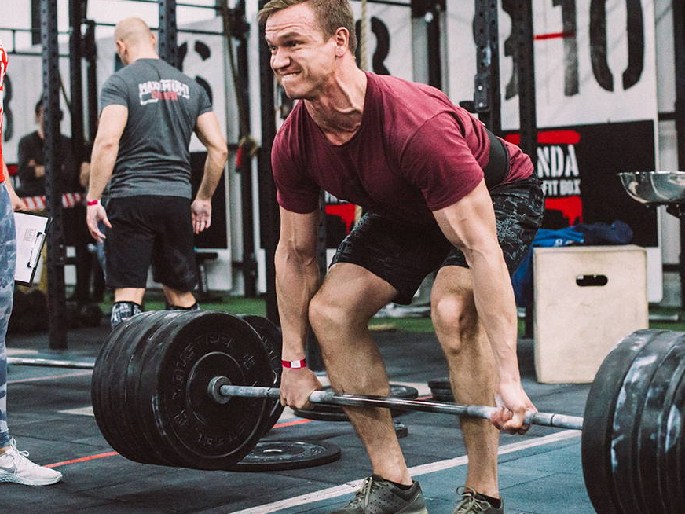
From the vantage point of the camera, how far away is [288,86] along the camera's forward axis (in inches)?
77.9

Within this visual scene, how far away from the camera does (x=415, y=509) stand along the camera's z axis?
2.28 meters

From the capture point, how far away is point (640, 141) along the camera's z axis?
6.68 m

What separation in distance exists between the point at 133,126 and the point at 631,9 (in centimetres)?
408

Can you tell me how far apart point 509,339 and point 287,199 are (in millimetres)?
563

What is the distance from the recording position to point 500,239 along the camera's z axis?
2196 millimetres

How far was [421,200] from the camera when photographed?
209 cm

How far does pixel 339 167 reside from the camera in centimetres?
210

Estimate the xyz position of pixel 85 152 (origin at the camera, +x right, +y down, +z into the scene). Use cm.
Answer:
(-192, -78, 822)

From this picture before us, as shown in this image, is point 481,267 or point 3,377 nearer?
point 481,267

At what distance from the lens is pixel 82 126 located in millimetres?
8603

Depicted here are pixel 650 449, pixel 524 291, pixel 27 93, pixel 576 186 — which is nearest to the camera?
pixel 650 449

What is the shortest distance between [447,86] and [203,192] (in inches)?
166

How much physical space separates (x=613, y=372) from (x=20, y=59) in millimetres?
9391

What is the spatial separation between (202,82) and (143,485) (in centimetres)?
650

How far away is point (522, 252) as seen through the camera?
7.34ft

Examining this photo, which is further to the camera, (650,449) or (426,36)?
(426,36)

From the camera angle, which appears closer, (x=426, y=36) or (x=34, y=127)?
(x=426, y=36)

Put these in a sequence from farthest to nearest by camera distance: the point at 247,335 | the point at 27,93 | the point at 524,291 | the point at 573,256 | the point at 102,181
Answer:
the point at 27,93
the point at 524,291
the point at 573,256
the point at 102,181
the point at 247,335

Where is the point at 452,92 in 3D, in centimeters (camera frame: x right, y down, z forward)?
(75, -112, 739)

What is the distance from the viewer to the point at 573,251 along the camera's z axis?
4230mm

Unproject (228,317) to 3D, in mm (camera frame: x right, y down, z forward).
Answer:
(-265, 139, 2549)

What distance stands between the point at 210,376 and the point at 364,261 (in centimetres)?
50
